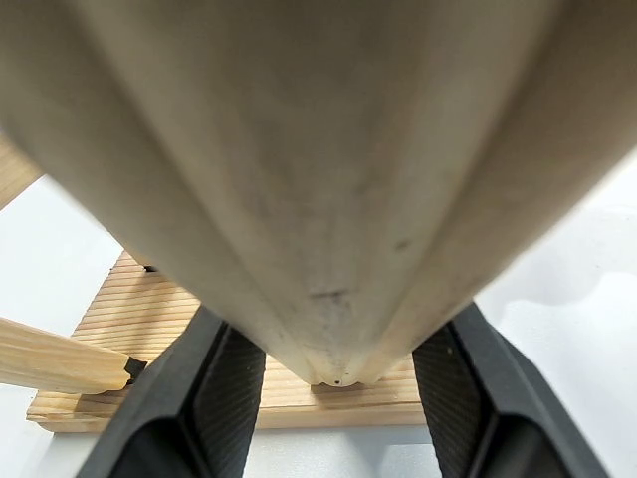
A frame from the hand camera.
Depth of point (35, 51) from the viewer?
2.4 cm

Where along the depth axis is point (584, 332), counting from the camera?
16.7 cm

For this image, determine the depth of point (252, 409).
7.7 cm

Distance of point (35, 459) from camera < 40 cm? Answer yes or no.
Yes

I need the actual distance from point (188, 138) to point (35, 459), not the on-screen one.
23.4 cm

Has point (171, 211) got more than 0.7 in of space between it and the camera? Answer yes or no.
Yes

